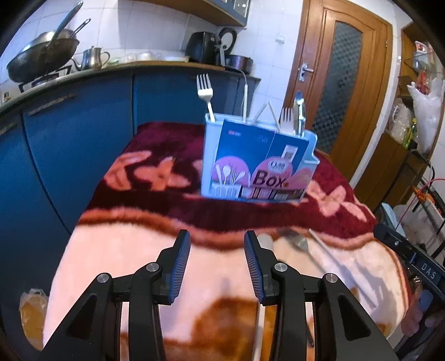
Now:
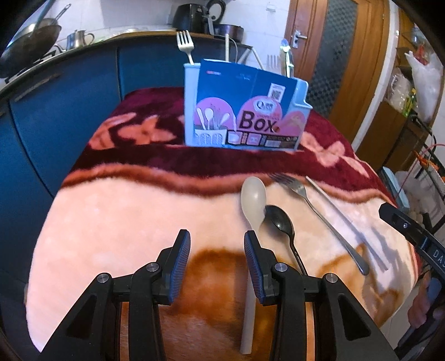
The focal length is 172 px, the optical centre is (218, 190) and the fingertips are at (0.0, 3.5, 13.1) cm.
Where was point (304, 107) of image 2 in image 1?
[313, 163]
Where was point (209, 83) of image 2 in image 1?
[229, 143]
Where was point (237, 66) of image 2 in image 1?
[255, 128]
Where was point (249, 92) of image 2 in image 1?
[265, 153]
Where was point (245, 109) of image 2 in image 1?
[260, 169]
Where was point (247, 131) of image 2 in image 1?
[259, 187]
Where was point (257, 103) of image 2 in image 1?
[271, 163]
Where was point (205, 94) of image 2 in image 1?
[224, 152]
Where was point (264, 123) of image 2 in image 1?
[276, 180]
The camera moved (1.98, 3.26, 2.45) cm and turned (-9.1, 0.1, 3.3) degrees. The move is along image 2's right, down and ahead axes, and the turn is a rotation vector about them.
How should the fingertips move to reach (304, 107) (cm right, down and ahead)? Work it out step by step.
In image 1: (313, 163)
Lens distortion: too large to triangulate
Depth by eye ≈ 20.6 cm
Right of the camera ≈ 12.6 cm
Down from the camera ≈ -12.1 cm
Offset = (right, down, depth) - fingertips = (12.6, -12.1, 20.6) - (0.0, 3.5, 13.1) = (12.6, -15.6, 7.5) cm
Between the fingers? no
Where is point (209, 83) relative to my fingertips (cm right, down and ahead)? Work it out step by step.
In image 1: (229, 143)
Lens distortion: too large to triangulate
Depth by eye ≈ 17.2 cm
Right of the camera ≈ -1.0 cm
Down from the camera ≈ -12.4 cm
Offset = (right, down, depth) - fingertips = (-1.0, -12.4, 17.2) - (0.0, 3.5, 13.1) = (-1.0, -15.9, 4.1) cm
Between the fingers? no
